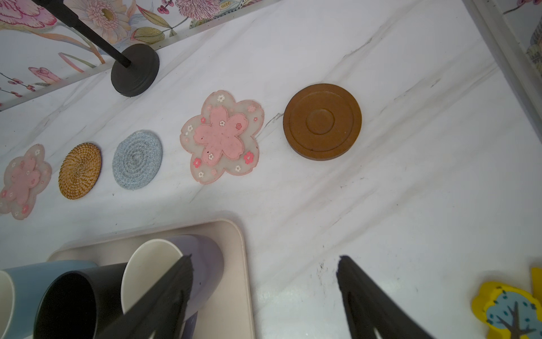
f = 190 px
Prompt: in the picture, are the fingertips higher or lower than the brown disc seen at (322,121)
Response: Lower.

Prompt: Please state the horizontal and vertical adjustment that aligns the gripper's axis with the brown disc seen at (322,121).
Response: Right 0.088 m, up 0.010 m.

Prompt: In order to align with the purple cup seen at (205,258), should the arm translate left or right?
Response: Left.

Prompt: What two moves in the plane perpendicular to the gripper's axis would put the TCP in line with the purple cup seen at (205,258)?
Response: Left 0.068 m, down 0.113 m.

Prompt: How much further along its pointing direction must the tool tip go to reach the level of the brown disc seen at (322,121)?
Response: 0.208 m.

